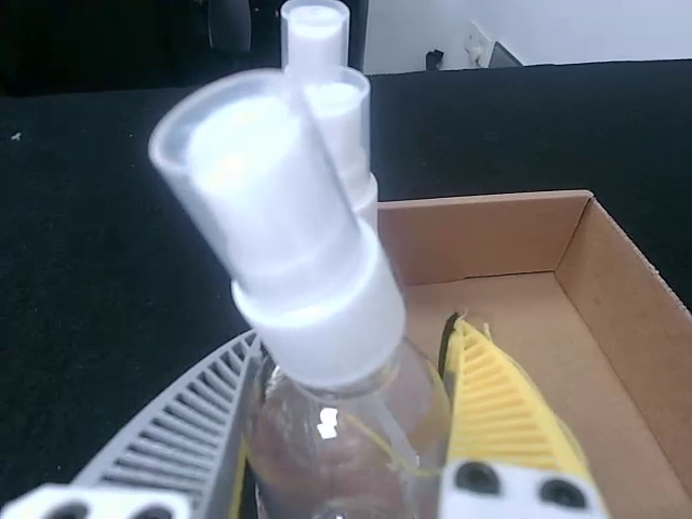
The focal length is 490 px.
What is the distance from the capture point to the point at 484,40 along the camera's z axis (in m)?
1.540

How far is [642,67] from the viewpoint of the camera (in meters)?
0.447

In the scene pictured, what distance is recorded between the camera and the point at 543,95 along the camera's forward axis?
0.403 metres

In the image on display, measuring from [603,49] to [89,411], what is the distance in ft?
3.734

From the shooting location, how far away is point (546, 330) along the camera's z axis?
0.782ft

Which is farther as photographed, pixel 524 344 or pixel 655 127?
pixel 655 127

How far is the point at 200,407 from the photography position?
96mm

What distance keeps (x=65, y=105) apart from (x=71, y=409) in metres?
0.264

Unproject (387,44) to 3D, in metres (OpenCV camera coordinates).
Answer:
(0.206, -0.807, 1.907)

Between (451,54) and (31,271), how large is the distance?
72.31 inches

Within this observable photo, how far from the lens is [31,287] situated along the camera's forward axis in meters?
0.247

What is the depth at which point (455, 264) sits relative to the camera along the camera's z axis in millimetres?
252

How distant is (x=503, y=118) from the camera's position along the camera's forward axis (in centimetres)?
37.5

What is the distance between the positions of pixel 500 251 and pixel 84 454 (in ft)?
0.672

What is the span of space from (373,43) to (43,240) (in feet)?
6.112

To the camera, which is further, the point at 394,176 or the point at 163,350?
the point at 394,176

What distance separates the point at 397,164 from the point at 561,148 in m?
0.121

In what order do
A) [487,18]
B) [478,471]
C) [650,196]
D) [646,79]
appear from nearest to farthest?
[478,471]
[650,196]
[646,79]
[487,18]

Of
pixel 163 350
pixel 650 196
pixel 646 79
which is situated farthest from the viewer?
pixel 646 79

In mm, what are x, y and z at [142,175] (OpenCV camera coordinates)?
(-123, -49, 314)

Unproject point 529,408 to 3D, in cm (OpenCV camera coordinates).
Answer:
(3.7, 3.0, 9.4)

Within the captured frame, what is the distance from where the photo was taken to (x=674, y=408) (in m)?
0.193

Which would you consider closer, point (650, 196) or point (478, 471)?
point (478, 471)
